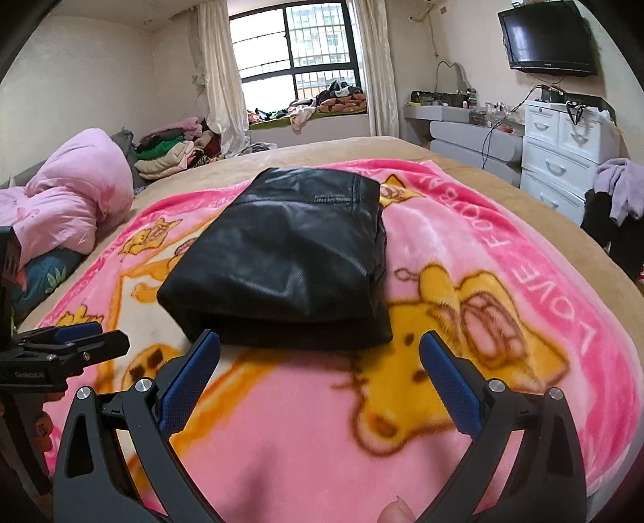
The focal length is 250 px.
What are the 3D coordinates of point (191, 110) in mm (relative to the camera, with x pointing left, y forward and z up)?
(1505, 2193, 1804)

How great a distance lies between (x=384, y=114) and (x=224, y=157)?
5.866ft

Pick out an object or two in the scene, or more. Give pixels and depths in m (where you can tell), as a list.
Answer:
- pink duvet (68, 197)
- tan bed (521, 197): 0.430 m

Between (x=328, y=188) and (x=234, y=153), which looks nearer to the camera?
(x=328, y=188)

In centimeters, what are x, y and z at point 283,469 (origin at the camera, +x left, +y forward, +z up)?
(2.4, 11.8, -13.3)

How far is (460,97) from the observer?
1.619 metres

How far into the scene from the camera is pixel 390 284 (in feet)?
0.866

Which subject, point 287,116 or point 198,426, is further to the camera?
point 287,116

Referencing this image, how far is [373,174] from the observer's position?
61.8cm

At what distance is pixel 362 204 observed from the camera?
0.918 feet

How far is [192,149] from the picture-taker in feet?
5.997

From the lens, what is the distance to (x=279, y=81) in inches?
106.14

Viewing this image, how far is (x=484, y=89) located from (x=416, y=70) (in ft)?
3.511

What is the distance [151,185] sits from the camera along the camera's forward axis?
1548mm

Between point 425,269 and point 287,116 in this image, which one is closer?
point 425,269

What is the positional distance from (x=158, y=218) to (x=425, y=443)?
81.6 centimetres

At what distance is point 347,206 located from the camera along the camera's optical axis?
27.6cm

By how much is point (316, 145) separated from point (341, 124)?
1460 mm
